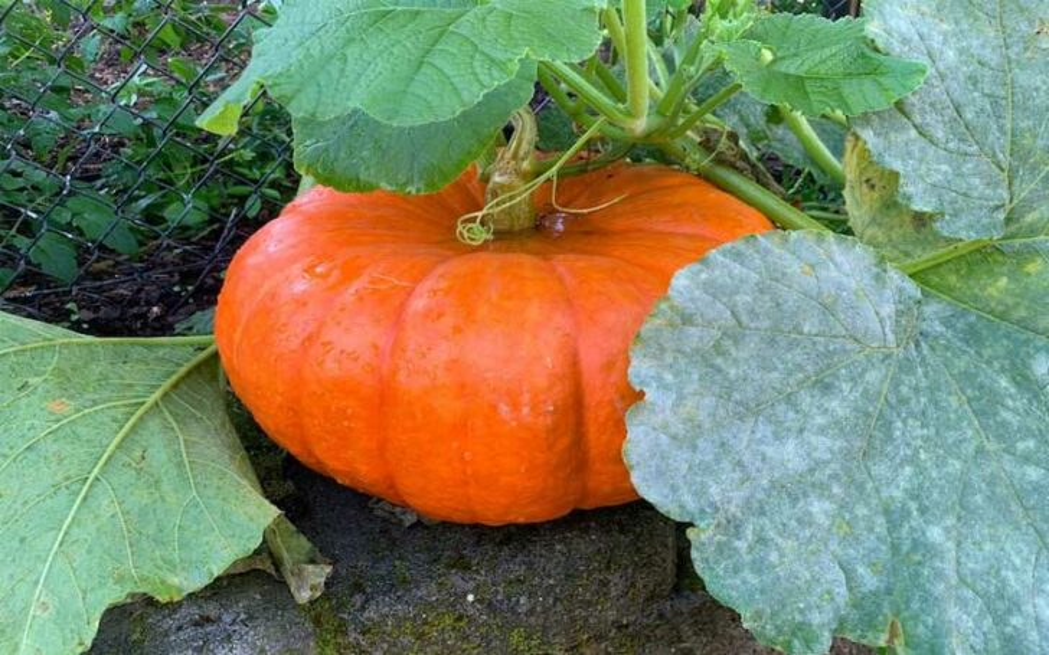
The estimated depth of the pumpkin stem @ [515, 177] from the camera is 1076 mm.
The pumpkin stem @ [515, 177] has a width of 24 mm.
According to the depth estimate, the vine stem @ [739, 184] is 1160 mm from the camera.
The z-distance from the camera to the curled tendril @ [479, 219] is 1064 mm.
